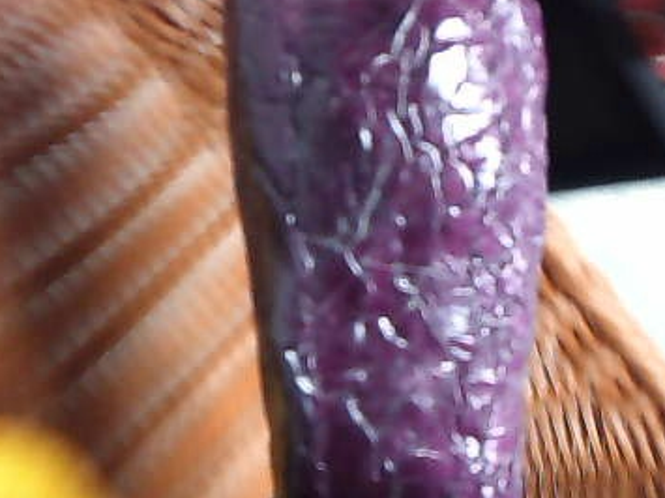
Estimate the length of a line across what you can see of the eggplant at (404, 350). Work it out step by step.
Actual span ≈ 3.2 cm
Opposite edges: (259, 353), (530, 348)
Span in pixels = √((530 - 259)² + (353 - 348)²) = 271 px
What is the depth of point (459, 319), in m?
0.094
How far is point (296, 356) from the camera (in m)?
0.094
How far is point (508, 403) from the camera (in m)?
0.101
